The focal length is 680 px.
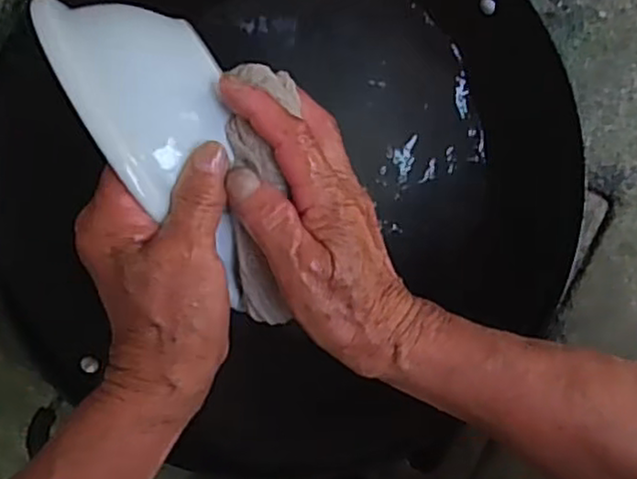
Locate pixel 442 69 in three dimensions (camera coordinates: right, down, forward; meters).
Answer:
(0.094, -0.128, 0.505)

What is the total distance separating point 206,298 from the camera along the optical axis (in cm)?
30.2

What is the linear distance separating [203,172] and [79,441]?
125 millimetres

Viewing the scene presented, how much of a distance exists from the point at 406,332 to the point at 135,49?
0.190 meters

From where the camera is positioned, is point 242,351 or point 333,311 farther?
point 242,351

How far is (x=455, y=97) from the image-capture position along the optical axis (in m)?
0.507

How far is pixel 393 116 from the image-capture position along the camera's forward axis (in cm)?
52.0

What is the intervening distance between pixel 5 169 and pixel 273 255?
0.233 metres

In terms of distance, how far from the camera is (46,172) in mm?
455

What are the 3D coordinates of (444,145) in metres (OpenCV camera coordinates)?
(0.097, -0.072, 0.514)

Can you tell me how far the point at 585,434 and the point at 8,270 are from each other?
0.363m

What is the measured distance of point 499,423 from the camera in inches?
12.56

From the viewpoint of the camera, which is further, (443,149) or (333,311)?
(443,149)

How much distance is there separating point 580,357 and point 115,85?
0.253 m

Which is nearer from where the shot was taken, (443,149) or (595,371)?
(595,371)

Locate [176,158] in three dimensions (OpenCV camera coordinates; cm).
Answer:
(-6.5, -3.8, 32.8)

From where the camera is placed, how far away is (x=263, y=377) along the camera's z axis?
0.564m

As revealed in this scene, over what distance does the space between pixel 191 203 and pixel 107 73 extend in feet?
0.240

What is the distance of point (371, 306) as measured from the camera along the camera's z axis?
1.059ft

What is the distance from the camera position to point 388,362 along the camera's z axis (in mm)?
329

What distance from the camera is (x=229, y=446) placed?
0.557 metres
